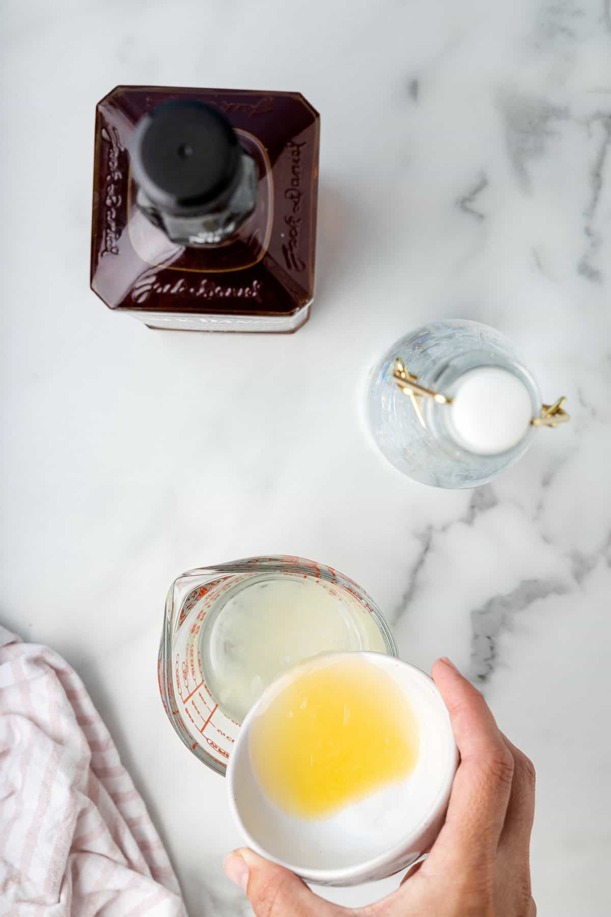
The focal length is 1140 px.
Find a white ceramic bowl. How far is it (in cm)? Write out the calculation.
Location: (362, 821)
Opposite edges: (259, 853), (451, 735)
Size in pixels = sqrt((451 - 259)**2 + (853 - 735)**2) = 225 px
Actual size ~ 7.8 cm
Distance = focal length * actual size / size in pixels = 1140 * 7.8 / 225 = 39.5 cm
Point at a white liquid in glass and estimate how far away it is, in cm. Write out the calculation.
Location: (278, 636)
Opposite edges: (202, 667), (358, 602)
Size in pixels = sqrt((358 - 202)**2 + (667 - 602)**2) = 169 px
Actual size ~ 7.0 cm
Distance = focal length * actual size / size in pixels = 1140 * 7.0 / 169 = 47.2 cm
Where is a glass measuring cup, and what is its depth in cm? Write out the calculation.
Location: (209, 639)
Opposite edges: (161, 692), (348, 578)
Size in pixels = sqrt((348 - 161)**2 + (692 - 578)**2) = 219 px
Actual size ~ 8.9 cm
Distance = focal length * actual size / size in pixels = 1140 * 8.9 / 219 = 46.3 cm
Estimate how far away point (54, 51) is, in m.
0.48
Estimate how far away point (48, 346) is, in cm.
49.0
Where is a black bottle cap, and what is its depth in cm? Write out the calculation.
Location: (185, 157)
Opposite edges: (167, 102), (204, 213)
Size in pixels = sqrt((204 - 167)**2 + (213 - 102)**2) = 117 px
Actual size ~ 3.4 cm
Distance = focal length * actual size / size in pixels = 1140 * 3.4 / 117 = 33.1 cm
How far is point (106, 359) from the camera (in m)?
0.49
